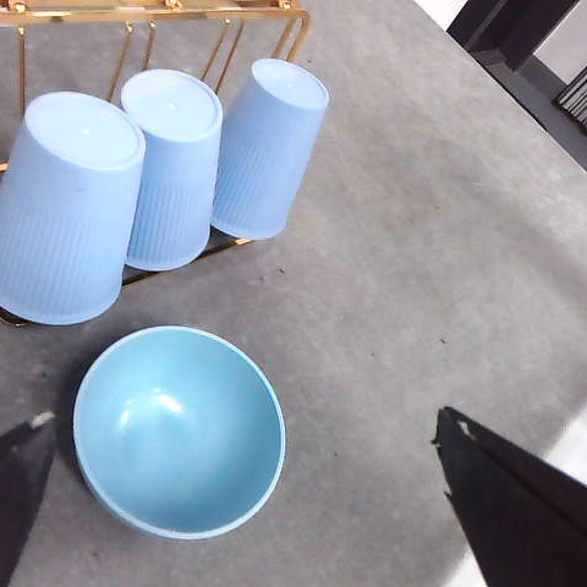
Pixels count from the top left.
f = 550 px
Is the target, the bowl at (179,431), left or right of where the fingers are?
Left, I think.
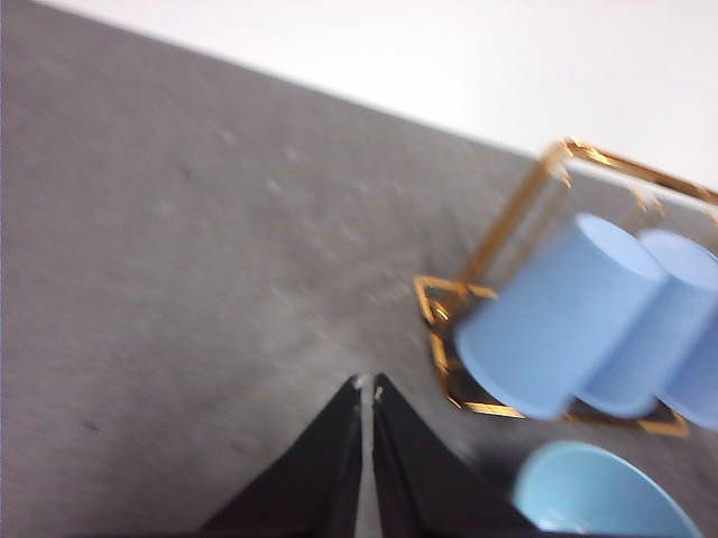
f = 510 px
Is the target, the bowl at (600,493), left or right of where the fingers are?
Right, I think.
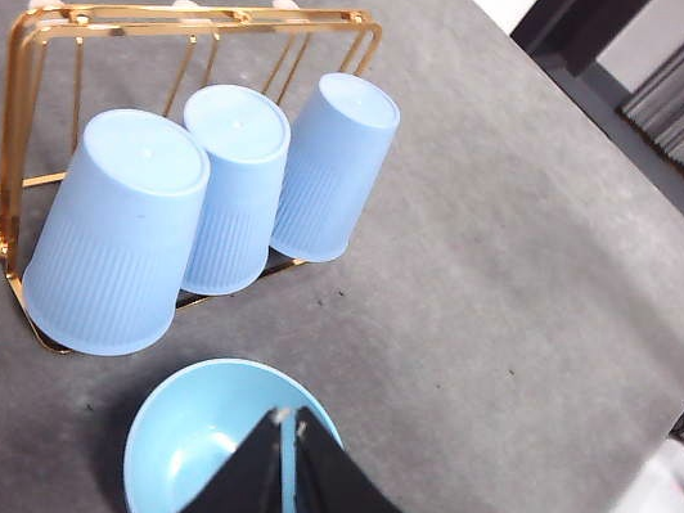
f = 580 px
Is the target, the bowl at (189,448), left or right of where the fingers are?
Left, I think.
